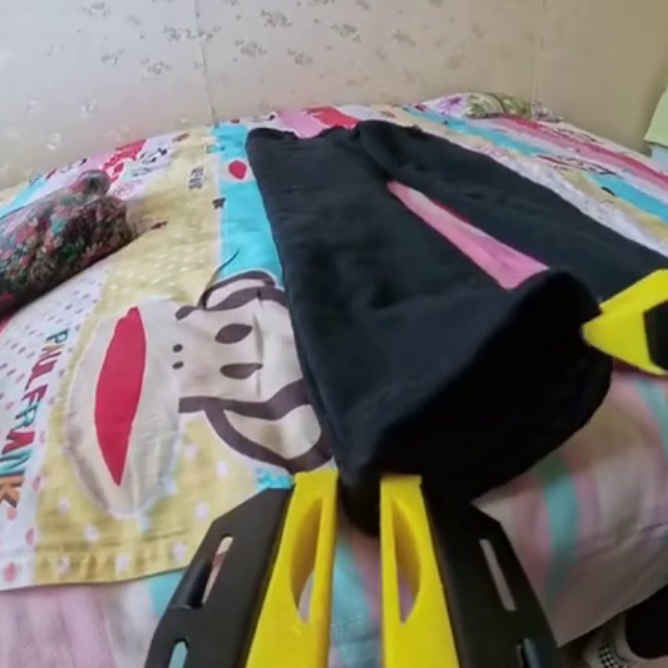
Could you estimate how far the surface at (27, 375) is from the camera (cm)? About 33.1 centimeters.
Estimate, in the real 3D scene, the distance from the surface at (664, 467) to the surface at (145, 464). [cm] About 35.4 centimeters.
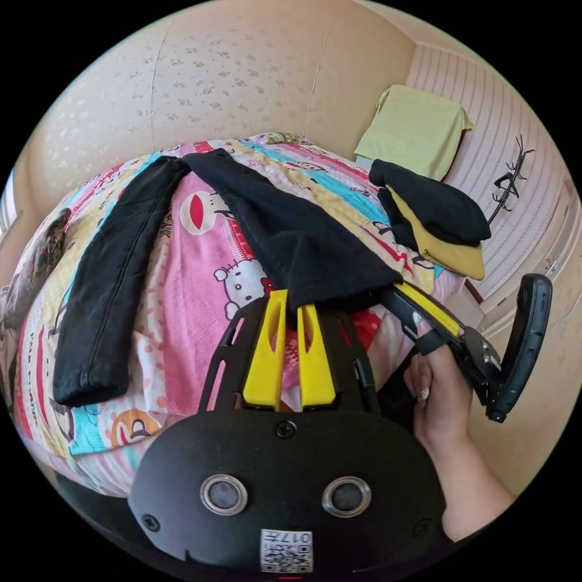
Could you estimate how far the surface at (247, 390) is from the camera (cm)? About 6.4 centimeters.
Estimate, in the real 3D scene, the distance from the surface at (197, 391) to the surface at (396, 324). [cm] About 28.2 centimeters.
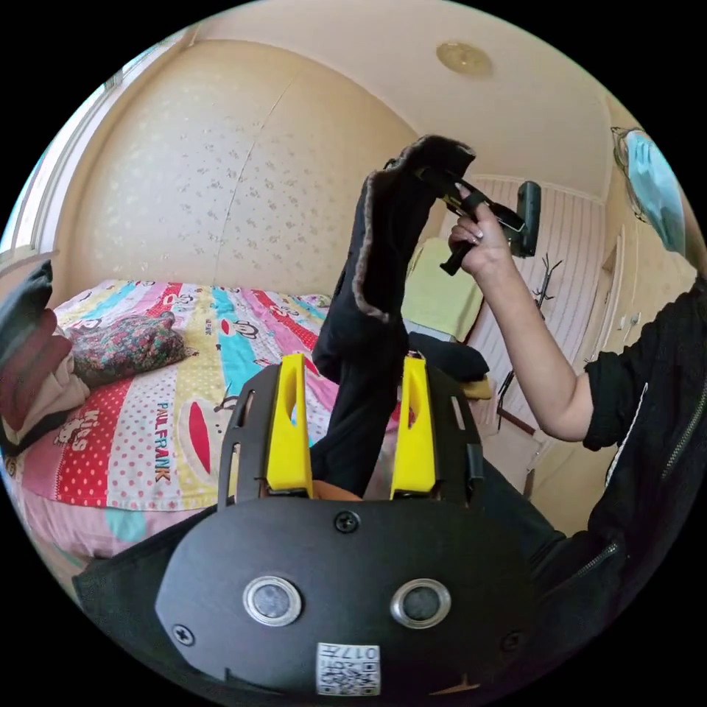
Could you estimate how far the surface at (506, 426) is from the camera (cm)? About 286.0 centimeters.
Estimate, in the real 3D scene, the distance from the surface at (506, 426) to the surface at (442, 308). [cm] About 228.8 centimeters.
